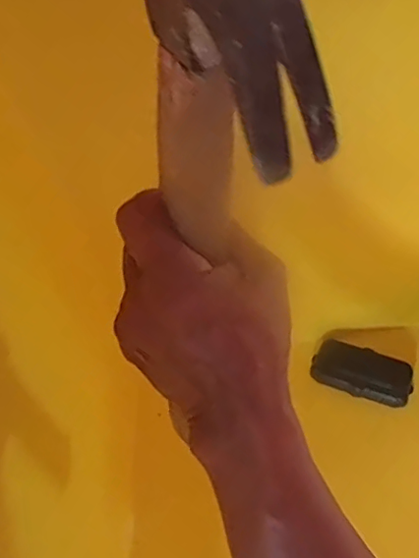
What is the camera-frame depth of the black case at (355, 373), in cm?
62.9
